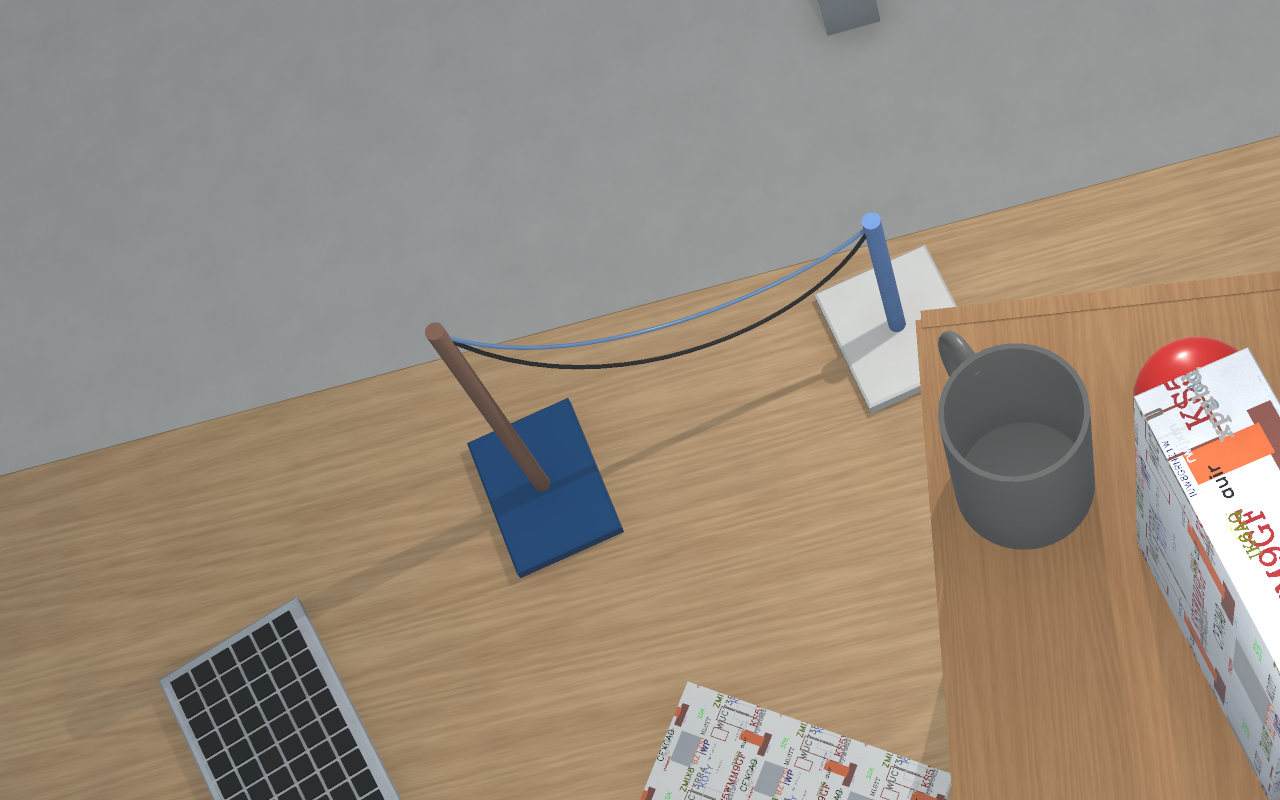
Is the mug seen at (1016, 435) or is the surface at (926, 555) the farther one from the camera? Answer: The surface at (926, 555) lies farther out.
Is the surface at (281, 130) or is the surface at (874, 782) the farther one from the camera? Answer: The surface at (281, 130) lies farther out.
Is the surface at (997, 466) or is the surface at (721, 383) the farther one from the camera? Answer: The surface at (721, 383) lies farther out.
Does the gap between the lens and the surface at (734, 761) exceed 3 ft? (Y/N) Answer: Y
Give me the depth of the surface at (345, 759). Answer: It's 5.6 ft away.
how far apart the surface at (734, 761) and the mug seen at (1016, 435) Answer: Around 1.6 ft.
